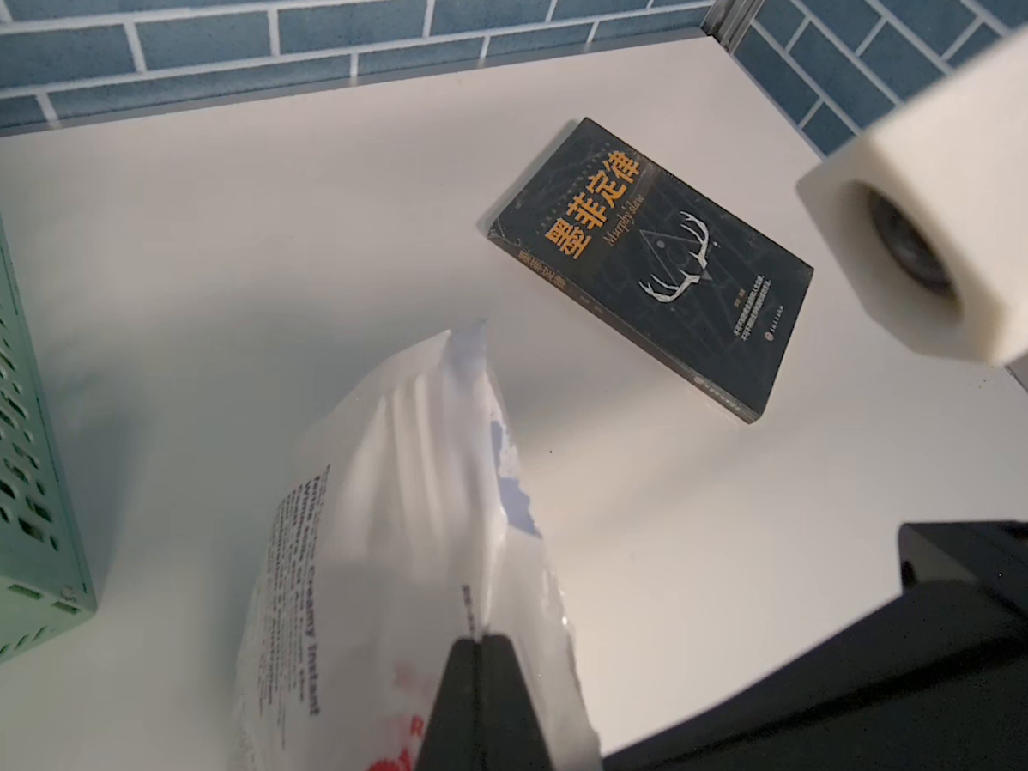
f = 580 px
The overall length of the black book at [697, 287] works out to 206 mm.
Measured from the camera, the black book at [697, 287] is 396 mm away.
